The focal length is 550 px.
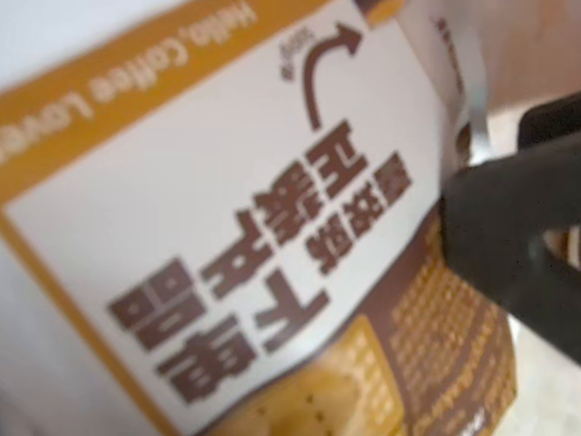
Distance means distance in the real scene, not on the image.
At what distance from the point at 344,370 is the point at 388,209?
0.021 m

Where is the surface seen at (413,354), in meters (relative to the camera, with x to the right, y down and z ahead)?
(0.019, 0.019, 0.082)

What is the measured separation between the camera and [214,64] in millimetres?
60

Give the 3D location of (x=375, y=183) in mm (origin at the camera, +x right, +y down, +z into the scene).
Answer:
(12, -4, 75)

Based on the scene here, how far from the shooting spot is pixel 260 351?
65mm

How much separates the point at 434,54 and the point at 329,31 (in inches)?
0.92

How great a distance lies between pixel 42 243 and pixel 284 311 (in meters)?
0.027

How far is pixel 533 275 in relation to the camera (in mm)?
76

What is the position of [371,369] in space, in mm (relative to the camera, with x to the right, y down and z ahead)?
(12, 20, 76)

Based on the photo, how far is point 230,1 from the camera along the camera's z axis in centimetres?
6.2

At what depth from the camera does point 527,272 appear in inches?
3.01

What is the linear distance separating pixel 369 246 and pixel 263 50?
0.091 feet

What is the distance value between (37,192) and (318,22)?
0.038 m

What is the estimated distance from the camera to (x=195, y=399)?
6.2 cm

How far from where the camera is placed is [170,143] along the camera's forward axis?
0.188ft

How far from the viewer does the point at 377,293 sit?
0.076m

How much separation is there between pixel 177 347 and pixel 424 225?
4.2cm

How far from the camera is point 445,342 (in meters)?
0.089
